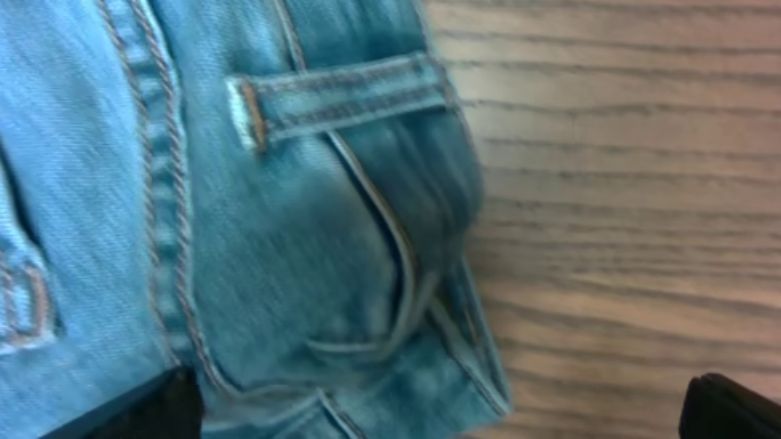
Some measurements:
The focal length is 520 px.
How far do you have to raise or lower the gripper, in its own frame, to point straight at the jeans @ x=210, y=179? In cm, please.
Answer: 2.1 centimeters up
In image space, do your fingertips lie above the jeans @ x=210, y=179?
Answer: no
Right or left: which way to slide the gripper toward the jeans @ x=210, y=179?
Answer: left
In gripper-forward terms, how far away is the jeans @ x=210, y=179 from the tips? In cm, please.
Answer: 5.6 centimeters
